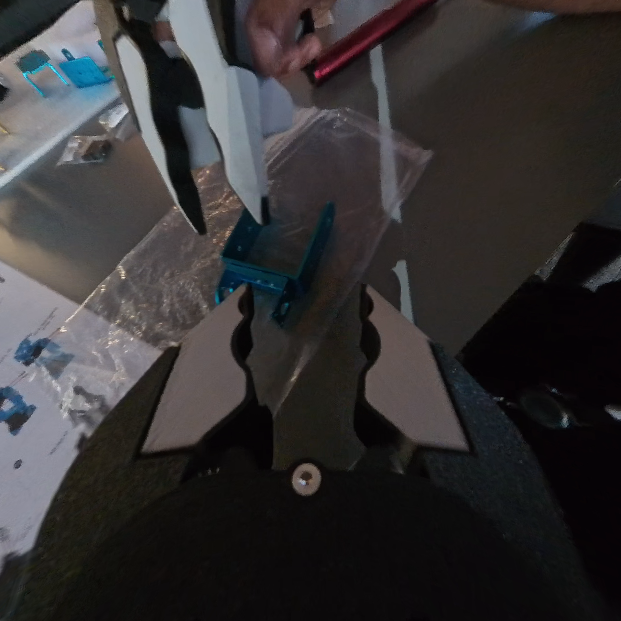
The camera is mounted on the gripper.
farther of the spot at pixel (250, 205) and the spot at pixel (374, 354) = spot at pixel (250, 205)
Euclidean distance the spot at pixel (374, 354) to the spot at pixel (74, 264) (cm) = 26.4
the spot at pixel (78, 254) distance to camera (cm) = 22.7
